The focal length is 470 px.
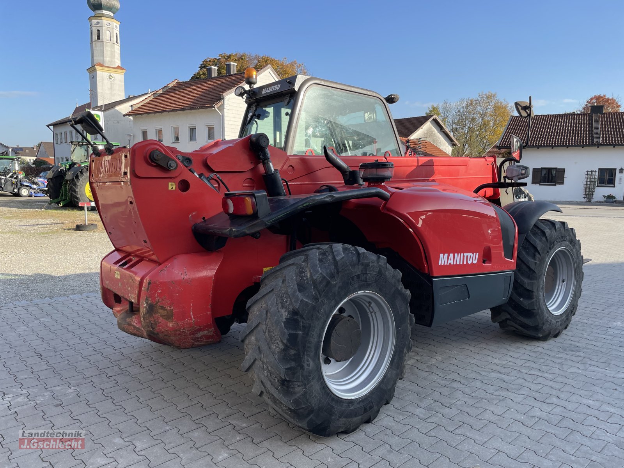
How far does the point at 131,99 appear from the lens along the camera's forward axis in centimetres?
4300

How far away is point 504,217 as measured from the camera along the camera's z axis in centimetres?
382

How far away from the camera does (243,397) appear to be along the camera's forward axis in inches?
131

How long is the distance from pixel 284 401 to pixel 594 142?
38.1m

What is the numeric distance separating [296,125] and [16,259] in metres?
7.64

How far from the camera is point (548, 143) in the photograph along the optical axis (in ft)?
114

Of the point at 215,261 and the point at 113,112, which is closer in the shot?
the point at 215,261

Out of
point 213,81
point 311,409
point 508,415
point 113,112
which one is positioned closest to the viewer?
point 311,409

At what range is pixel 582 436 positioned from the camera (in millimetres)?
2801

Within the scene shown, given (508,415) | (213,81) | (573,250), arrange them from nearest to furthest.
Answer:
(508,415), (573,250), (213,81)

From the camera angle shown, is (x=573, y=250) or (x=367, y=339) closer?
(x=367, y=339)

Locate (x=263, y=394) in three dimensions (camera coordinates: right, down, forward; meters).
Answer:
(-0.26, 0.87, 2.54)

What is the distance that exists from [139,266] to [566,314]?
3.95 meters

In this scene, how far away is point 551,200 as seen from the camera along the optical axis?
3462cm

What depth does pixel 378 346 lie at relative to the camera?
119 inches

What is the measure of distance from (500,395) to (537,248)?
1470mm

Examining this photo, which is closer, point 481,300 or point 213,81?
point 481,300

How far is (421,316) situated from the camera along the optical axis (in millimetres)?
3480

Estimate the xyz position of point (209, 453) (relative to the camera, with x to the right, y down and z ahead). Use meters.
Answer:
(-0.58, 1.23, 2.63)

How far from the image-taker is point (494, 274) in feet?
12.1

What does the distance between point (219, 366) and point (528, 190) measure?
1443 inches

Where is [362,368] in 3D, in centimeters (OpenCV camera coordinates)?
(32, 86, 300)

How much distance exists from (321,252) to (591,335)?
3.46 meters
